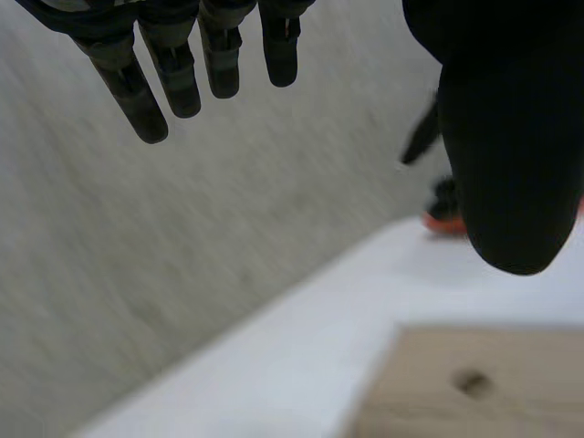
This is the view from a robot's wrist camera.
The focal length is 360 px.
Prompt: Which is nearer to the camera, would you say: the surface at (316, 114) or the surface at (486, 329)? Reply in plain English.
Response: When the surface at (316, 114) and the surface at (486, 329) are compared by distance to the camera, the closer is the surface at (486, 329).

Prompt: how much behind the surface at (65, 351) is the surface at (195, 126)
I need it in inches. Reply in plain English.
Response: Along the optical axis, the surface at (195, 126) lies beyond the surface at (65, 351) by 5.9in.

Prompt: From this vantage point, how far off is the surface at (56, 107)? I need it in inches. Reply in plain English.
Response: The z-distance from the camera to the surface at (56, 107) is 21.5in.

Prompt: What's the depth of the surface at (317, 410) in this frame? I need it in inches. Reply in plain English.
Response: The surface at (317, 410) lies at roughly 13.3in from the camera.

Prompt: Camera distance of the surface at (247, 376)? I need it in inches. Reply in plain English.
Response: Relative to the camera, the surface at (247, 376) sits at a depth of 18.0in.

Prompt: I want to know how far the surface at (317, 410) is from the surface at (316, 114). I need it in inches. Reply in plain English.
Response: A straight line from the surface at (317, 410) to the surface at (316, 114) would be 25.6in long.

